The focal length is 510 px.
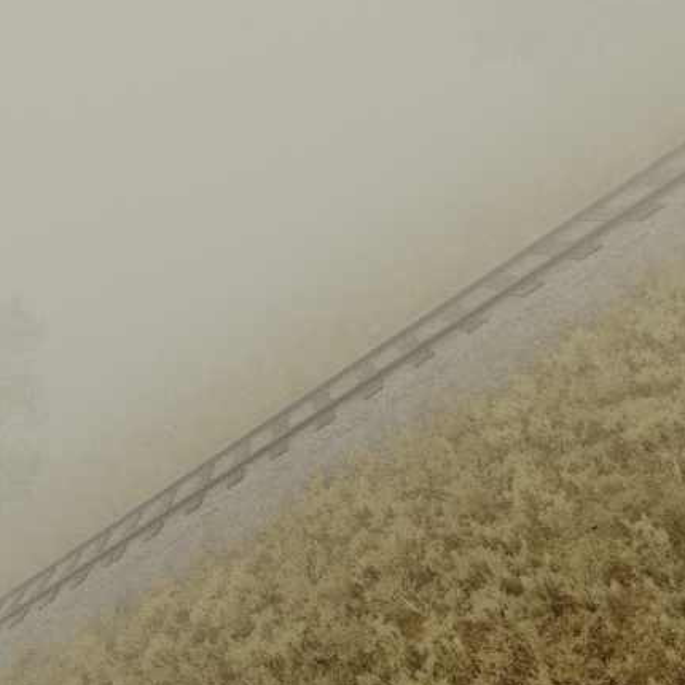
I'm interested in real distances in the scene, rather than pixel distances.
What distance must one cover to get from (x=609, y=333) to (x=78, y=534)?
15.8m

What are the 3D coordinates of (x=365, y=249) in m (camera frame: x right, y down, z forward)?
(1.15, -5.30, 30.76)

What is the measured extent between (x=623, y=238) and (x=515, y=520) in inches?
263

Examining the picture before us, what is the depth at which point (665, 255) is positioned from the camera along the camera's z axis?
9.35 m

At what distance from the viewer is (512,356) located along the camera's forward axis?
9377 millimetres

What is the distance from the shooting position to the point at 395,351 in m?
12.3

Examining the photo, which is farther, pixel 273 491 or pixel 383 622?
pixel 273 491

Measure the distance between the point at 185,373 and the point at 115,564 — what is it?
80.1ft

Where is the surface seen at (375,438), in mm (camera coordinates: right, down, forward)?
(567, 1833, 9550)

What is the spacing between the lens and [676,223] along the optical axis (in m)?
10.0

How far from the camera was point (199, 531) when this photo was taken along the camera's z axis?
10.3 metres

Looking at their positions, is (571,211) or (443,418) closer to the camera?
(443,418)

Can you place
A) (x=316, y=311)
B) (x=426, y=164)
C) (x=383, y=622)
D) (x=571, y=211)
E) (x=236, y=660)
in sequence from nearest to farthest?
(x=383, y=622) < (x=236, y=660) < (x=571, y=211) < (x=316, y=311) < (x=426, y=164)

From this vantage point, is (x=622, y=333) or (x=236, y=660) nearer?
(x=236, y=660)

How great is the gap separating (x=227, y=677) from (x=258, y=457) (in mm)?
5019

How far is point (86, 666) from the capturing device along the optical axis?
815 cm

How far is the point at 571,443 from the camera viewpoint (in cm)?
729

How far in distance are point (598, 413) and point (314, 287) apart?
26.4 metres

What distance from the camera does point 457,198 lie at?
1056 inches

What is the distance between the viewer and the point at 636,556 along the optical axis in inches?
196

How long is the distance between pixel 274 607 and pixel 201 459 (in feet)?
27.0

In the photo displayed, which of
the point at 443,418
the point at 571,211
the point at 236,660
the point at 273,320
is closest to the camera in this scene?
the point at 236,660
